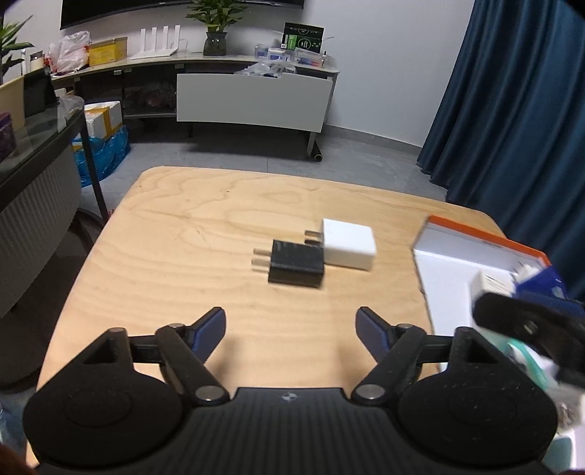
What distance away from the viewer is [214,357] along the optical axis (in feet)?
0.55

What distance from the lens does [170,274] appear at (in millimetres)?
210

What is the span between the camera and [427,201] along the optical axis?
37.9cm

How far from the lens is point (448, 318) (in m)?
0.22

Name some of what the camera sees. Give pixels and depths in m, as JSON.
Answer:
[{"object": "TV cabinet", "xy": [252, 99], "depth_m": 0.903}, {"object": "white charger plug", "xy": [349, 244], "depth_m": 0.235}, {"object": "black charger plug", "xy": [296, 267], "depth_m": 0.213}, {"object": "orange-rimmed white box", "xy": [486, 239], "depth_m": 0.264}, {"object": "wooden table", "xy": [183, 238], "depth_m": 0.242}]

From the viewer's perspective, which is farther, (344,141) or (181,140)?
(344,141)

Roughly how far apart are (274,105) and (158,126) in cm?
73.4

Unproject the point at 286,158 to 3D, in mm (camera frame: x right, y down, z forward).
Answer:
(-29, -419, 1196)

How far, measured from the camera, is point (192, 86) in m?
0.83

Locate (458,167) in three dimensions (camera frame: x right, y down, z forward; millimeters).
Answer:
(869, -433, 1194)

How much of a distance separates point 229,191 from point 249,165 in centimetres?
84.1

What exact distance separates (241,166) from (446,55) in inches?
51.63

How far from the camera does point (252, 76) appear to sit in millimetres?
839

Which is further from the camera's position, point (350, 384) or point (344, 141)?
point (344, 141)

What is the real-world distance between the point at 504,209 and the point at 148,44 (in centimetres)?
184.8

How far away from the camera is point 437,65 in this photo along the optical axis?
111.6 cm

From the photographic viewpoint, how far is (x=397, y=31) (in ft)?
3.31

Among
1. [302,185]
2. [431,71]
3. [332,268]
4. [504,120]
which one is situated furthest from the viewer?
[431,71]
